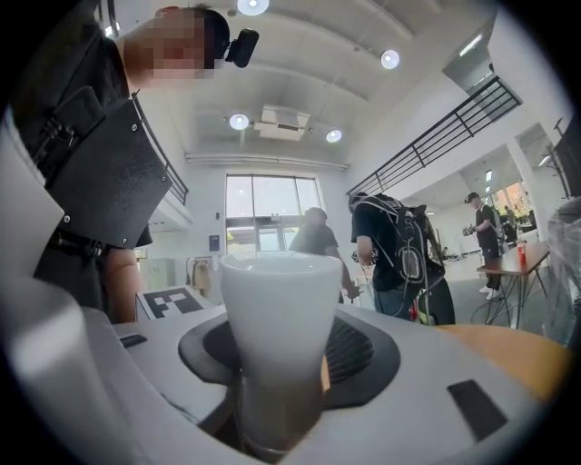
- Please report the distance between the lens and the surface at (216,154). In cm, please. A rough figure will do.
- 399 centimetres.
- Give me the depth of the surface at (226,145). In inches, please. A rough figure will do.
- 170 inches.
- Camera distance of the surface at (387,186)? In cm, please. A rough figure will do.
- 399 centimetres.
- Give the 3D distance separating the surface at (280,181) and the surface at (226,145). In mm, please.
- 2501 millimetres.
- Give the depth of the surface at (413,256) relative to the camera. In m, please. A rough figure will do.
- 0.58 metres.
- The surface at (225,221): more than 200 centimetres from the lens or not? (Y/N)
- Y.
